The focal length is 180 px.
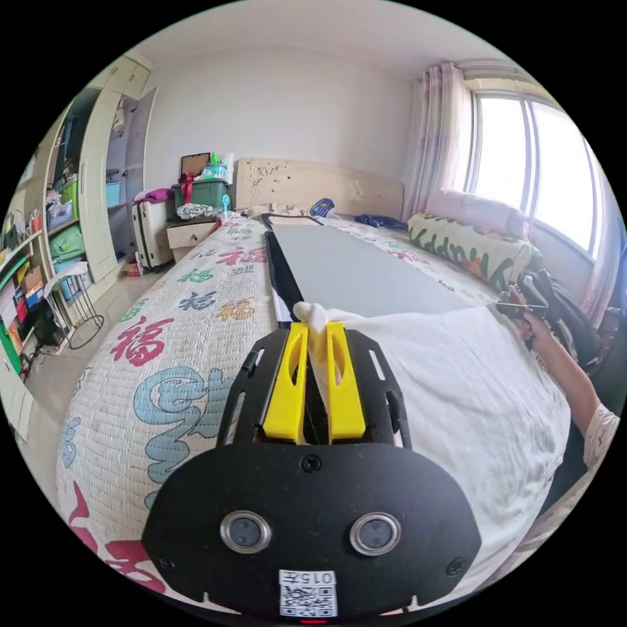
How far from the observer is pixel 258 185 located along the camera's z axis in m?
2.11

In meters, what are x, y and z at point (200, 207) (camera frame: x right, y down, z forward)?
(-1.381, -1.333, 1.667)

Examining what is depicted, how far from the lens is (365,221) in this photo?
2.35 meters

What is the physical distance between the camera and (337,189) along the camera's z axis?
242.4 centimetres

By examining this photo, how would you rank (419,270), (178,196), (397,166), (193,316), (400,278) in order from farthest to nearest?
(397,166), (178,196), (419,270), (400,278), (193,316)

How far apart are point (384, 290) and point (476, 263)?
1182 mm

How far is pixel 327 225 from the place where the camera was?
5.844 feet

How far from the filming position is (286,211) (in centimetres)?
211.3

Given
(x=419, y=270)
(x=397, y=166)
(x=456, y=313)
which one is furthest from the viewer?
(x=397, y=166)

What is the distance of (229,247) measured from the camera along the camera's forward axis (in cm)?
91.0

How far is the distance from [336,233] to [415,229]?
998 millimetres

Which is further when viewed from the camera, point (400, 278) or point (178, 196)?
point (178, 196)

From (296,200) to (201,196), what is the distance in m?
1.32

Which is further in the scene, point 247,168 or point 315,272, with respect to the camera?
point 247,168

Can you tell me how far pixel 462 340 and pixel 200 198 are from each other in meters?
2.75

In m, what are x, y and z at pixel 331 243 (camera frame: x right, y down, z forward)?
(0.081, -0.443, 1.013)

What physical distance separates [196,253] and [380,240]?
4.524 ft

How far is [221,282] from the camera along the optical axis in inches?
21.73

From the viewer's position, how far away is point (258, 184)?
210.8cm

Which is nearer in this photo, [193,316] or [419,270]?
[193,316]

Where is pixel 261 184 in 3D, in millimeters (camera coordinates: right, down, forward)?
(-794, -1923, 2118)

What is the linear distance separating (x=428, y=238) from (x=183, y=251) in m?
2.70

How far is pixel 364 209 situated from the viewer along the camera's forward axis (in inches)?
105.62
